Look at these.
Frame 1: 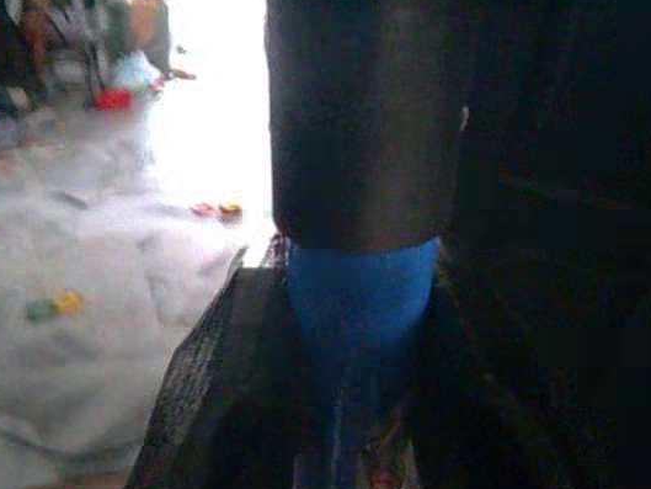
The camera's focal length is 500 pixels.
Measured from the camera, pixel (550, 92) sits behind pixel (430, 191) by 25.5 in.
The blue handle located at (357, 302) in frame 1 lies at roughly 2.6 in from the camera.
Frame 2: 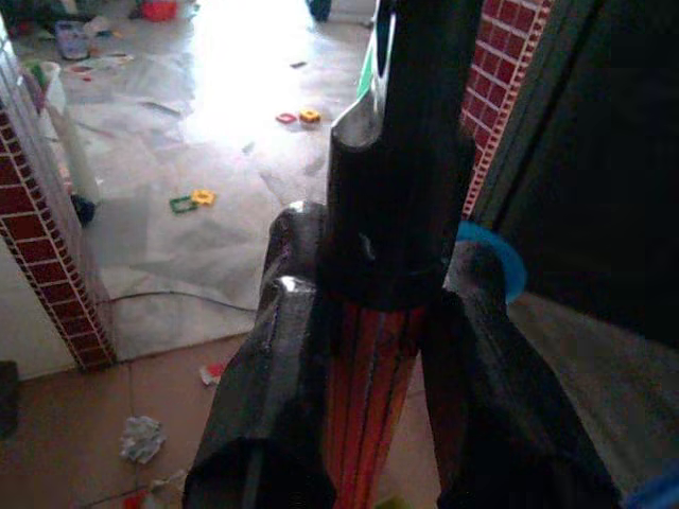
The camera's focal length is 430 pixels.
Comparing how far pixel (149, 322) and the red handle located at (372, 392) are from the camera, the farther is pixel (149, 322).
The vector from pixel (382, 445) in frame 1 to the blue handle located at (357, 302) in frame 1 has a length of 1.1 in.
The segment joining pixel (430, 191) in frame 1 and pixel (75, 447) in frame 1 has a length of 44.6 in.
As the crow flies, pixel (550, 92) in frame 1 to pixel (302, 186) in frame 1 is 29.5 in.
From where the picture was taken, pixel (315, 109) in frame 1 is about 2.4 in away.
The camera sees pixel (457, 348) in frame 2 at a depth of 2.6 in.
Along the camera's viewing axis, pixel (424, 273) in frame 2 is 2.9 in out.
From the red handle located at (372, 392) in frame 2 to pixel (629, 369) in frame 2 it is 48.1 in.
